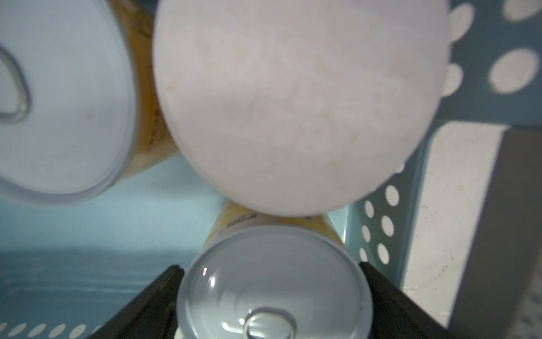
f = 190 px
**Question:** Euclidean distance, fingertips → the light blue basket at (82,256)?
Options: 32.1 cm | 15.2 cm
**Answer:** 15.2 cm

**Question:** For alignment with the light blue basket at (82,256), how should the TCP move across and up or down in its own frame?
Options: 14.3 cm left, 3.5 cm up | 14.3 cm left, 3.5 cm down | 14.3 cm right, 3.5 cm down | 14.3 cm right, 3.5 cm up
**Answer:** 14.3 cm left, 3.5 cm down

